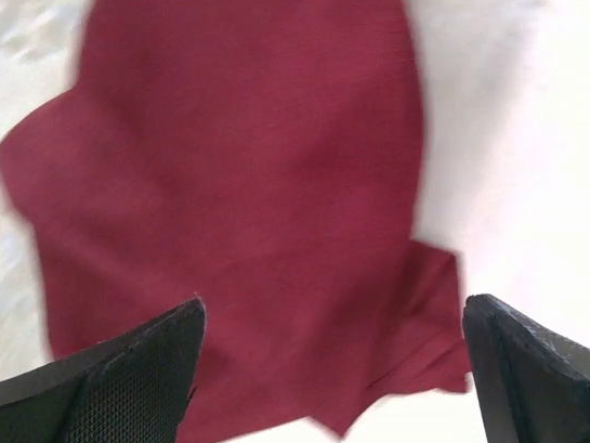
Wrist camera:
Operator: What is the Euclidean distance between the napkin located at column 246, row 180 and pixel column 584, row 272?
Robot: 20.1 cm
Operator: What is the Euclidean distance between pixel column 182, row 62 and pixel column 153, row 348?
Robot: 19.4 cm
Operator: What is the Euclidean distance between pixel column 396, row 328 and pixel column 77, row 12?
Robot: 27.0 cm
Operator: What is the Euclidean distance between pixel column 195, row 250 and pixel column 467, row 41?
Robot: 19.7 cm
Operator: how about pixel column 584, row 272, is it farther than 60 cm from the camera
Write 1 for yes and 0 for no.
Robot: 0
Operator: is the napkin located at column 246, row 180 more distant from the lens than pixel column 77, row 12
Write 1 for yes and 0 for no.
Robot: 0
